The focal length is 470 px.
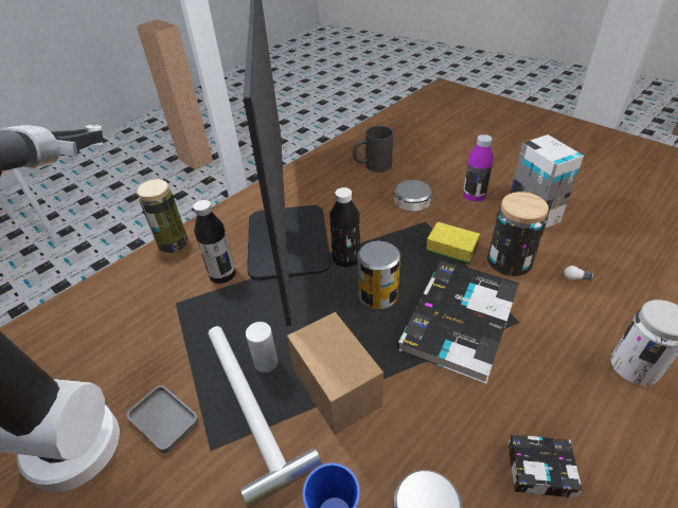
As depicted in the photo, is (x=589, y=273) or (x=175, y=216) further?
(x=175, y=216)

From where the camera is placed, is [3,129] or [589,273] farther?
[589,273]

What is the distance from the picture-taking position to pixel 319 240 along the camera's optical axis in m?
1.008

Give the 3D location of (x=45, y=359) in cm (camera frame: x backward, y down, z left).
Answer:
(-82.5, 18.4, 51.3)

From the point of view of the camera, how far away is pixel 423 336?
798 mm

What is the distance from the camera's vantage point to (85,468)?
2.128 feet

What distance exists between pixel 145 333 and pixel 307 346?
340mm

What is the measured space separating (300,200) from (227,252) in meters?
0.286

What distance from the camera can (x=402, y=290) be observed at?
906 millimetres

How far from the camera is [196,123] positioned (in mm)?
2573

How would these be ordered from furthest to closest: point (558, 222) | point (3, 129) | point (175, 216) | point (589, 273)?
point (558, 222), point (175, 216), point (589, 273), point (3, 129)

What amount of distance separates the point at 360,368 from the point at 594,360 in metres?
0.402

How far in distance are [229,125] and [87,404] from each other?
5.300 ft

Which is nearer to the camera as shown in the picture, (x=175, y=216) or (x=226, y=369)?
(x=226, y=369)

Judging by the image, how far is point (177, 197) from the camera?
2521 mm

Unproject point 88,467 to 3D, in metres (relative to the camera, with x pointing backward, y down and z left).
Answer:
(-0.651, 0.294, 0.345)

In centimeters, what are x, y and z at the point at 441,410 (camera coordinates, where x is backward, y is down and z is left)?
(-72.2, 23.9, -15.6)

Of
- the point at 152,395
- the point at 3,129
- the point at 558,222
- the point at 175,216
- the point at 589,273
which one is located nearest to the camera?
the point at 3,129

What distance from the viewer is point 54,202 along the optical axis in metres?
2.535

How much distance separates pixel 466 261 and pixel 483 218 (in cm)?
15.8

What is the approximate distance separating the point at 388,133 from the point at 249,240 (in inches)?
17.92

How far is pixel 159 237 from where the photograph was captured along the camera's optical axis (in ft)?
3.219

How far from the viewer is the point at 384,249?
0.831m
